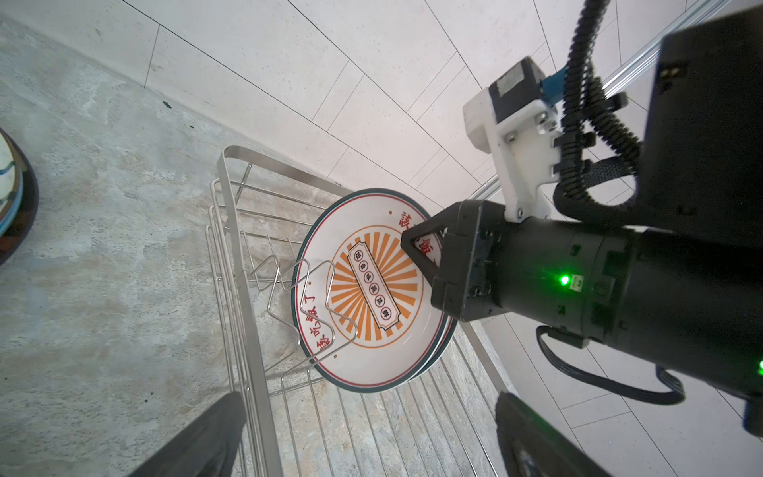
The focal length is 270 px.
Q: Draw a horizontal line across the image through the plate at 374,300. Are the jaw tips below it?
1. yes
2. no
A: 1. yes
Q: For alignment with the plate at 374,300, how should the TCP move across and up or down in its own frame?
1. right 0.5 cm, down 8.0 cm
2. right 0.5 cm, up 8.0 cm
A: 1. right 0.5 cm, down 8.0 cm
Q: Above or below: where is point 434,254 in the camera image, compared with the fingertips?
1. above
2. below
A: 1. above
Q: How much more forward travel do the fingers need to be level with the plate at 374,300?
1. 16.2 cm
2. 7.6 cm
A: 1. 16.2 cm
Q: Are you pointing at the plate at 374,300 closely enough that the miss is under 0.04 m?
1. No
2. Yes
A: 1. No
